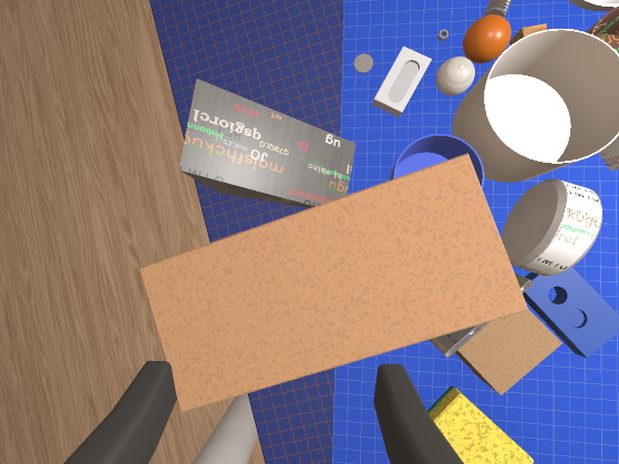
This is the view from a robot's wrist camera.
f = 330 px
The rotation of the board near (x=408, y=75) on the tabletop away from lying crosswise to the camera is 61 deg.
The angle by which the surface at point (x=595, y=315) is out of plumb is 90 deg.
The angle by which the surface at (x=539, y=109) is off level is 0 deg.
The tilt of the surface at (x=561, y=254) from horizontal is 38 deg.
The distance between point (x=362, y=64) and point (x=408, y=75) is 5 cm.
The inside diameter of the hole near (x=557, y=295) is 2 cm.
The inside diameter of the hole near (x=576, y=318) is 2 cm.
